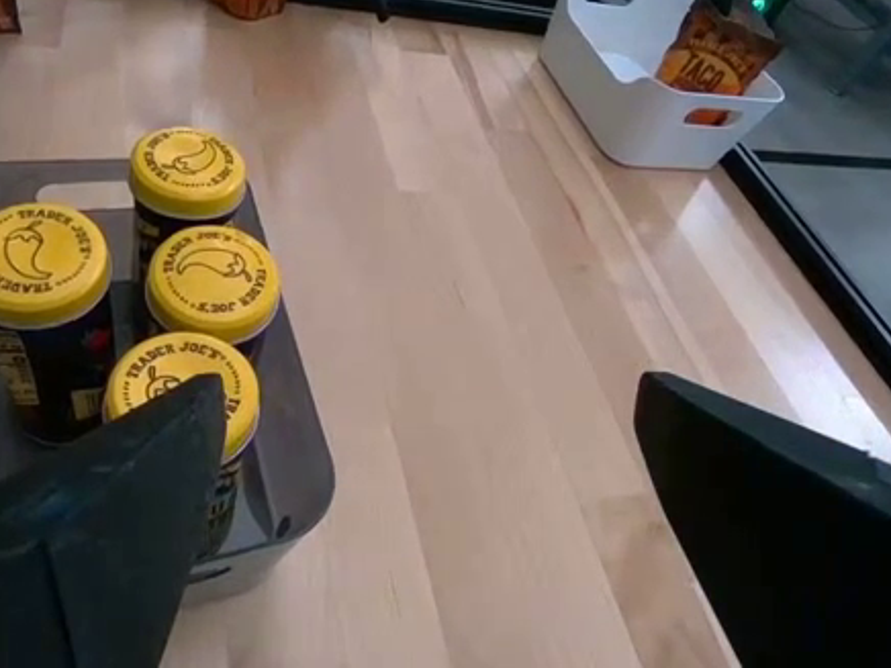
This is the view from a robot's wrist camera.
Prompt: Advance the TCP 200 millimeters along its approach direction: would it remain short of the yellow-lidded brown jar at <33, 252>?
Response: No.

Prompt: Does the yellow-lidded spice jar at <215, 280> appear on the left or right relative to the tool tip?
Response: Left.

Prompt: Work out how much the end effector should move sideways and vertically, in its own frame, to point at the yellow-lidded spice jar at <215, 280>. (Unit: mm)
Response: Left: 67 millimeters and down: 26 millimeters.

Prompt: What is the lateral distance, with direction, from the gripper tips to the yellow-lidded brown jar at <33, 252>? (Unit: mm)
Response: Left: 130 millimeters.

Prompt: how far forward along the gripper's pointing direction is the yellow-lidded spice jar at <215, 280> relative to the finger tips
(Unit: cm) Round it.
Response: 14 centimeters.

